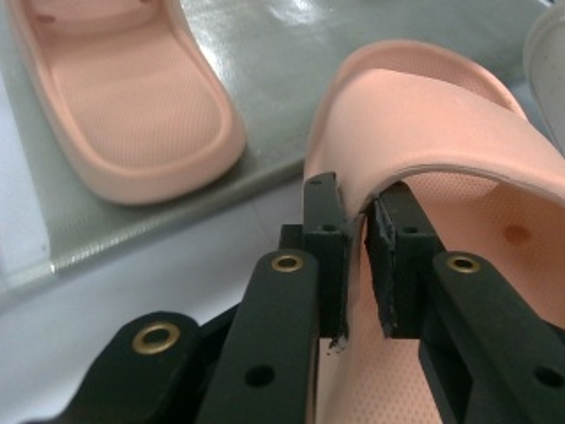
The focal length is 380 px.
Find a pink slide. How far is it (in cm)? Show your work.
Location: (142, 115)
Edges: (50, 120), (197, 47)
Apparent span = sqrt((197 - 50)^2 + (120 - 47)^2) = 164 px
True span ≈ 8.7 cm
Depth = focal length * true span / apparent span = 380 * 8.7 / 164 = 20.2 cm
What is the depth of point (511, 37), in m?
0.316
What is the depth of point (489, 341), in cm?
5.6
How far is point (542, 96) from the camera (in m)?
0.224
